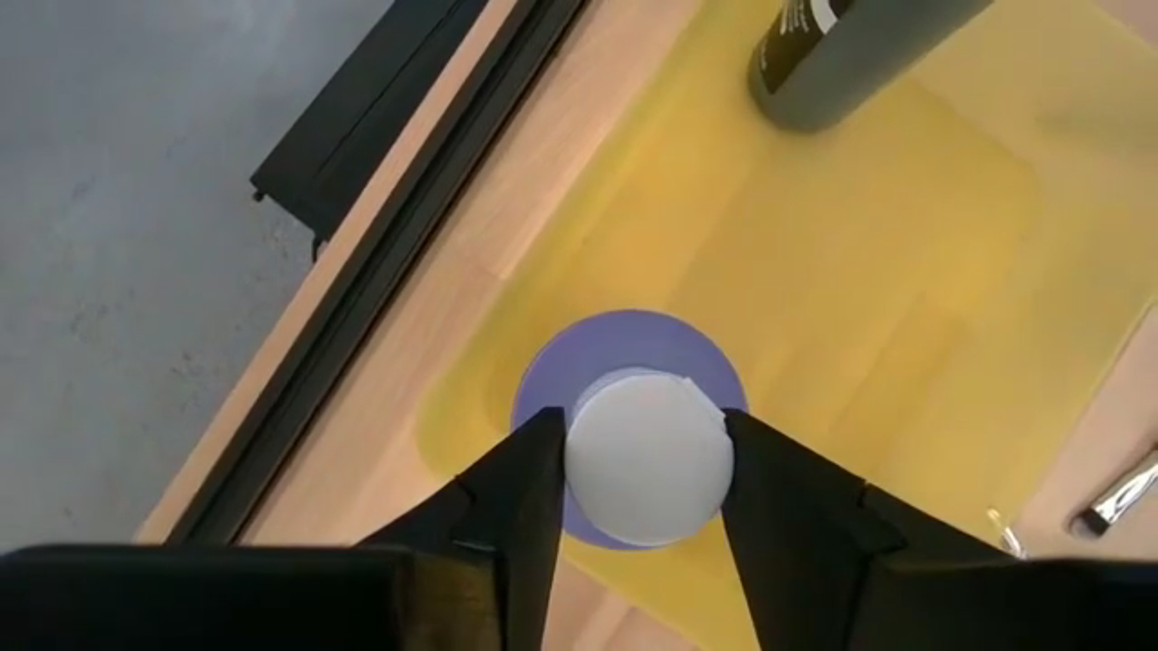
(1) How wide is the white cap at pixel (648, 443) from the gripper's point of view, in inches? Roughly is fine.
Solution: 1 inch
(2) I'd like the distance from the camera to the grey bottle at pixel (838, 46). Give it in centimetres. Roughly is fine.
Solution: 19 centimetres
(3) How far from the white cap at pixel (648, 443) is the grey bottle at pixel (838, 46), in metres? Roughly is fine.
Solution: 0.17 metres
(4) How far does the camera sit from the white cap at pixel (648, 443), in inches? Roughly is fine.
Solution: 4 inches
